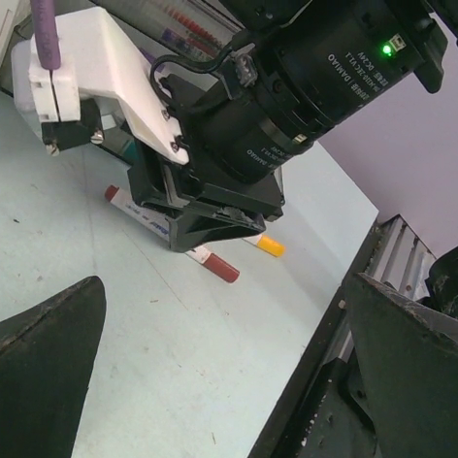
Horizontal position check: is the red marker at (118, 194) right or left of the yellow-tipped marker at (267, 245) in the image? left
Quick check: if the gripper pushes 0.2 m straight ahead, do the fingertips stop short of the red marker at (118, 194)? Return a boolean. False
